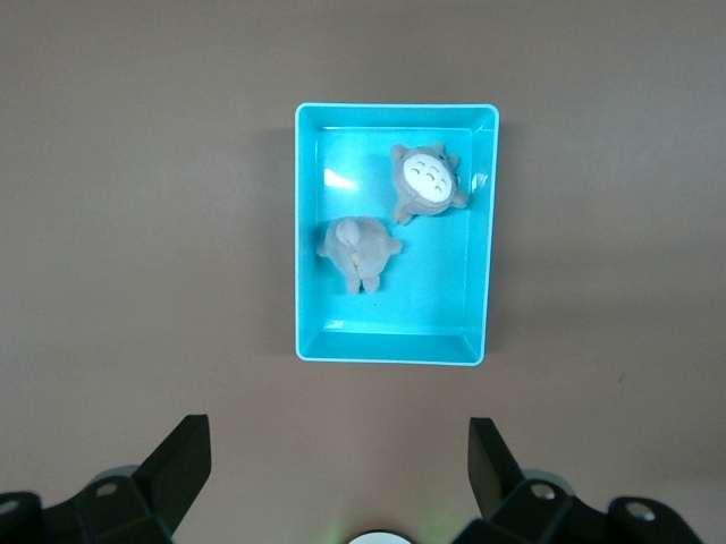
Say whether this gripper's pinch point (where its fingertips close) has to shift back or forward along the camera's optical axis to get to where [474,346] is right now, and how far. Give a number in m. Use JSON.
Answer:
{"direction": "forward", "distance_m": 0.416}

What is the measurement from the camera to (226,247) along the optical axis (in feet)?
2.136

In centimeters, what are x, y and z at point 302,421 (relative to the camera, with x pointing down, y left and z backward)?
(22.6, 10.1, -68.8)

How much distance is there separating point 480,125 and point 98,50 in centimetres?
54.3

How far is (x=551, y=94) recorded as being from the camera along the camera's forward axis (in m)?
0.603

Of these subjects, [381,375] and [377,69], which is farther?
[381,375]

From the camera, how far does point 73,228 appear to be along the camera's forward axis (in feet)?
2.147

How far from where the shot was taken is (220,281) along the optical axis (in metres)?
0.659

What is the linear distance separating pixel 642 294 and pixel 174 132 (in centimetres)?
72.1

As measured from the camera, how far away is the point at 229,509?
28.19 inches

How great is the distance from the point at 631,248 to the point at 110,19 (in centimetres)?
80.6

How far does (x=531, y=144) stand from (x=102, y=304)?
0.679m

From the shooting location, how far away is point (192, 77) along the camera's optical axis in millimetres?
616

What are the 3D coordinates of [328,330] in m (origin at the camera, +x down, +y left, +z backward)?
(0.081, 0.058, -0.667)

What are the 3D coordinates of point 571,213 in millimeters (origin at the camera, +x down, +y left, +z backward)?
(-91, -293, -626)

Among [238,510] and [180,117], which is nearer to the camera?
[180,117]

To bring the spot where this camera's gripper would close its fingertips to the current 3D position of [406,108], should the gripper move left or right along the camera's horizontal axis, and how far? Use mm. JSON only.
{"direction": "right", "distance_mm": 58}

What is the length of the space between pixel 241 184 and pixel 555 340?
1.700 feet

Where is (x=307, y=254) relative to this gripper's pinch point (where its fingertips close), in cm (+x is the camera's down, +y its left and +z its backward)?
(-9.3, 6.9, -43.3)

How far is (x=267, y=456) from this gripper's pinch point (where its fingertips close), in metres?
0.599

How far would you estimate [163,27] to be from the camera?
1.994 ft

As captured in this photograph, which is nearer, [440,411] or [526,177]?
[526,177]

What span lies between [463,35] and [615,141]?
0.257 meters

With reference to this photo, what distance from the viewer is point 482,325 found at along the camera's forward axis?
553 mm

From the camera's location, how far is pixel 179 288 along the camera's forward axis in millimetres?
663
